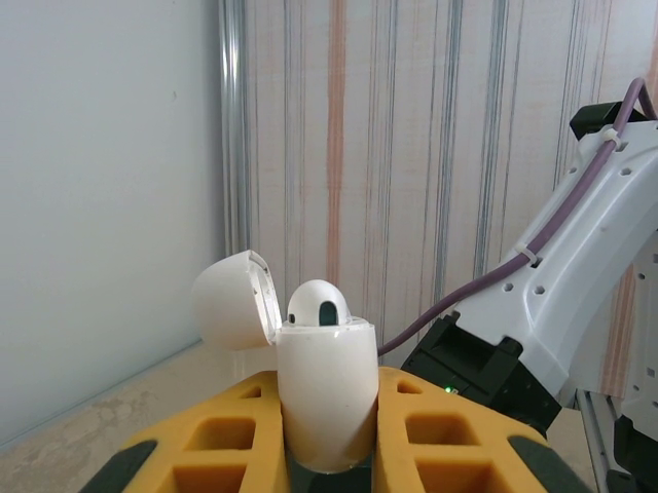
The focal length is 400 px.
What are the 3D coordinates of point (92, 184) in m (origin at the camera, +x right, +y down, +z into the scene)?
(-0.410, -0.105, 0.700)

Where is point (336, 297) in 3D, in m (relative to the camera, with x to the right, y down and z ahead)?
(0.002, 0.011, 0.082)

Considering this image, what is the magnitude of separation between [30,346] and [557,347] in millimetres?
745

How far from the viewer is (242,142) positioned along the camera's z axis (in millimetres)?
929

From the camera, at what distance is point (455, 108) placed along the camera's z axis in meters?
0.720

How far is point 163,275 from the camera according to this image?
86.8 centimetres

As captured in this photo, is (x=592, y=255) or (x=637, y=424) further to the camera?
(x=637, y=424)

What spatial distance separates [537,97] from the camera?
66.1 centimetres

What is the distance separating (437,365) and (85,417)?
0.592 m

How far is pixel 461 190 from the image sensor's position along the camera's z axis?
73.6 cm

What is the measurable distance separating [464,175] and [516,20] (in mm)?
264

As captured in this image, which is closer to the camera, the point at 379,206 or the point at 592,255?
the point at 592,255

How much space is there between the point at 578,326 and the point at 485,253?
51.2 cm

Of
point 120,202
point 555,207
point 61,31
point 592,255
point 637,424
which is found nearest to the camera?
point 592,255

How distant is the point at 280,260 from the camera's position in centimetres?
93.4

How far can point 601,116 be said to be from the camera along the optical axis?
11.15 inches

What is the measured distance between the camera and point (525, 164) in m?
0.683

